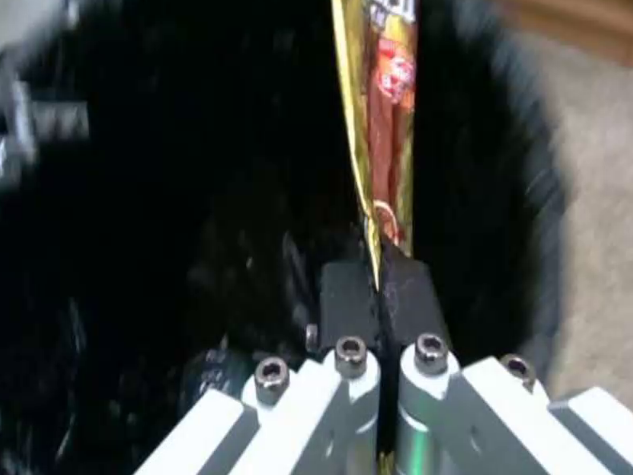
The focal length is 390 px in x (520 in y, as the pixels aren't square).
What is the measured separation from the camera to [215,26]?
0.231 meters

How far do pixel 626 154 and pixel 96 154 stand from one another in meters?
0.831

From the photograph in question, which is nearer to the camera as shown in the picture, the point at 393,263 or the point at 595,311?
the point at 393,263

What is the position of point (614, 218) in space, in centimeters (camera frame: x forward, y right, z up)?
(60.5, 48.1, 2.3)

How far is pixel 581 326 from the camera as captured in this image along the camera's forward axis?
1.666ft

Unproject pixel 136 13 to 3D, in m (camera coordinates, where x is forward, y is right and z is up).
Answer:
(0.212, -0.095, 0.089)

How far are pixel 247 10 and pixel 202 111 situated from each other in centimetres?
5.6

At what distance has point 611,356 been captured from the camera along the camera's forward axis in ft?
1.576

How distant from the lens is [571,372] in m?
0.475

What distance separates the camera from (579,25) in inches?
34.31

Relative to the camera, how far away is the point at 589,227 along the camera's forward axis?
1.973 feet

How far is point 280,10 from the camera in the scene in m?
0.230

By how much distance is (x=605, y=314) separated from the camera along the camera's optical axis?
1.686ft

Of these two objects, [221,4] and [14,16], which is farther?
[14,16]

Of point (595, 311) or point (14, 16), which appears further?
point (595, 311)

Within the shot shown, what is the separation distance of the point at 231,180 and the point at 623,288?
1.861 feet

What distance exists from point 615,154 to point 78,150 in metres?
0.827
